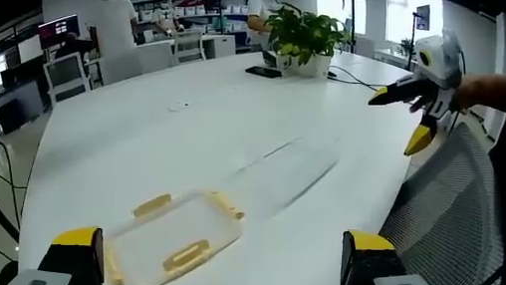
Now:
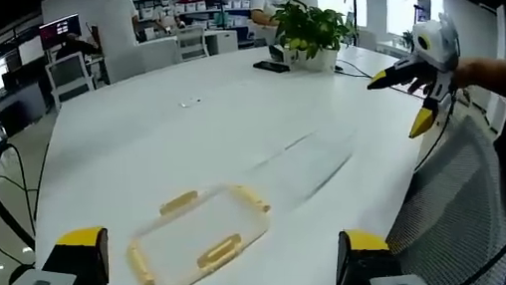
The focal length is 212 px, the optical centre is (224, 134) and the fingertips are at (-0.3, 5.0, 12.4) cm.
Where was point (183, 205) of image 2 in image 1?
[157, 208]
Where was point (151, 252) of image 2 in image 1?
[124, 253]
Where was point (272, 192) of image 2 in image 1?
[247, 199]
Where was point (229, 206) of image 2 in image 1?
[204, 212]
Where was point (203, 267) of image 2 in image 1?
[170, 271]
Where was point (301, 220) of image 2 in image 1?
[276, 229]
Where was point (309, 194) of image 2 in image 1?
[288, 202]
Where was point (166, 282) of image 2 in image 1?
[138, 283]
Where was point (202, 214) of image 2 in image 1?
[175, 218]
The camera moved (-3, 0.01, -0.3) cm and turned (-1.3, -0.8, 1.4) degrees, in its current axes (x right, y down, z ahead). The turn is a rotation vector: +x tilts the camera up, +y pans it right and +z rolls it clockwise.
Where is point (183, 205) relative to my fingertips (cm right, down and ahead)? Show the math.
Match in image 1: (157, 208)
Lens distortion: too large to triangulate
Depth ≈ 29.6 cm
Right of the camera ≈ -6.0 cm
Down from the camera ≈ 10.5 cm
Offset = (right, down, depth) - fingertips = (-6.0, 10.5, 29.6) - (-0.3, 5.0, 12.4) = (-5.7, 5.5, 17.2) cm
If I closed now, would that point be between the fingertips? no
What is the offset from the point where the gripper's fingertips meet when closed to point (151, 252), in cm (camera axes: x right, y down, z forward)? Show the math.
Match in image 1: (124, 253)
Lens distortion: too large to triangulate
Depth ≈ 23.4 cm
Right of the camera ≈ -9.5 cm
Down from the camera ≈ 15.3 cm
Offset = (right, down, depth) - fingertips = (-9.5, 15.3, 23.4) - (-0.3, 5.0, 12.4) = (-9.2, 10.3, 11.0) cm
If I closed now, would that point be between the fingertips? no
